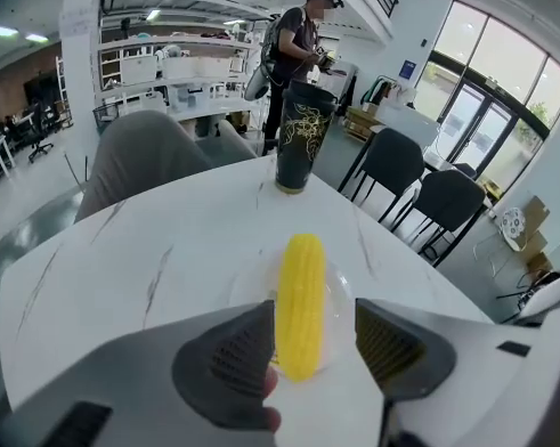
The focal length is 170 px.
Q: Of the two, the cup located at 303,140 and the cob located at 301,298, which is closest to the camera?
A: the cob
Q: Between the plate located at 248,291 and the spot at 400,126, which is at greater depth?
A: the spot at 400,126
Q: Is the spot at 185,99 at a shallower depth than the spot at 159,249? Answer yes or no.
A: no
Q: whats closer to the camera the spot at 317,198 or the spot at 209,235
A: the spot at 209,235
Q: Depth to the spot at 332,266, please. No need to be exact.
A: 0.24m
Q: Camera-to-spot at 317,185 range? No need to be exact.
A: 0.37m
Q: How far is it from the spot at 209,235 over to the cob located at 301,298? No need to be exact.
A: 0.16m
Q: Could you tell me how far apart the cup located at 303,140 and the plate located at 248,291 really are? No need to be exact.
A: 0.23m
